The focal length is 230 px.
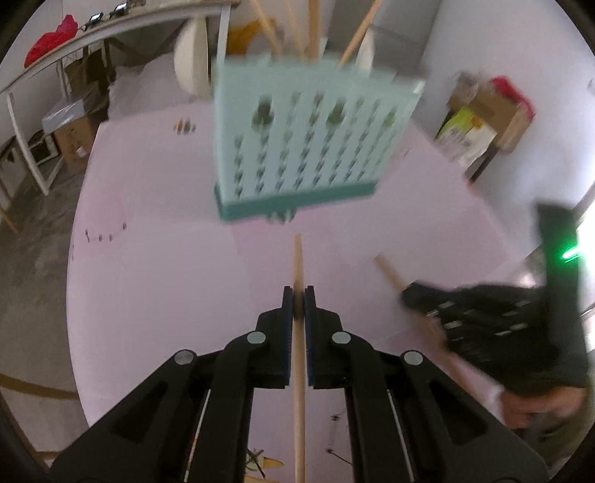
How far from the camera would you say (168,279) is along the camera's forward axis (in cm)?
16.5

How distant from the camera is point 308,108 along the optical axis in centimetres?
14.6

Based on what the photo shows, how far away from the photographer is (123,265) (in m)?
0.161

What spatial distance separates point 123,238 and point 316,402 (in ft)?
0.707

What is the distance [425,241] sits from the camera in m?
0.242

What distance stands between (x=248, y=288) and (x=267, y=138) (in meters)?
0.115

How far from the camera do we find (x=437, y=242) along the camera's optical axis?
24.6 cm

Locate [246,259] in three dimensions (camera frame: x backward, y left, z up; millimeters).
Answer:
(-190, 43, -15)

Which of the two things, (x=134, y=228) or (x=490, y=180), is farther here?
(x=490, y=180)

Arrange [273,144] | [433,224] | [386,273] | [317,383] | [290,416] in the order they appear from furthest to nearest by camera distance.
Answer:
[433,224], [386,273], [273,144], [290,416], [317,383]

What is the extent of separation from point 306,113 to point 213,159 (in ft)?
0.508

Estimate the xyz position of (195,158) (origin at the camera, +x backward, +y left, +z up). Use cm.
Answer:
(-25.5, 12.6, 10.2)

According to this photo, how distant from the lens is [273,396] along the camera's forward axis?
0.132 metres

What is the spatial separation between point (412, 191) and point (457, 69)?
1.791m

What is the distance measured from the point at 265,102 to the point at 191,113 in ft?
0.932

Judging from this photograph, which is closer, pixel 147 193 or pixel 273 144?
pixel 273 144

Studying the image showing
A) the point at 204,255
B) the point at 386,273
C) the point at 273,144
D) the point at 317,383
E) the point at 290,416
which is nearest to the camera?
the point at 317,383

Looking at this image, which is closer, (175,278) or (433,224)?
(175,278)

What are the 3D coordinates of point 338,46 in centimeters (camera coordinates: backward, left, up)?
(-134.6, -32.5, 155.9)

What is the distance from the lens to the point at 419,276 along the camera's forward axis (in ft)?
0.691

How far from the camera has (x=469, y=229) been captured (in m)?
0.276

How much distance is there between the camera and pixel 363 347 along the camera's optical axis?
0.244 feet

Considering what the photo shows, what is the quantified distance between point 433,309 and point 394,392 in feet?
0.378
